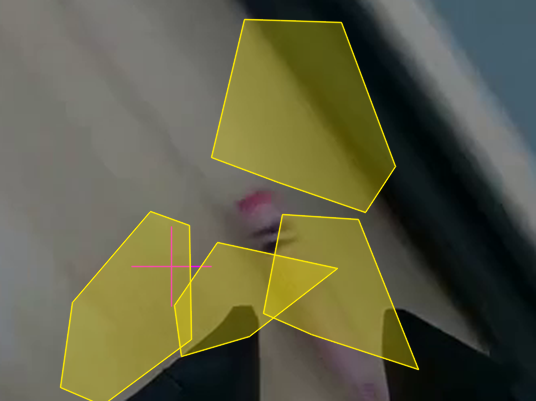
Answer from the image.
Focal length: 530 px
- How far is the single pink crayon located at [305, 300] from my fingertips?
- 2 cm
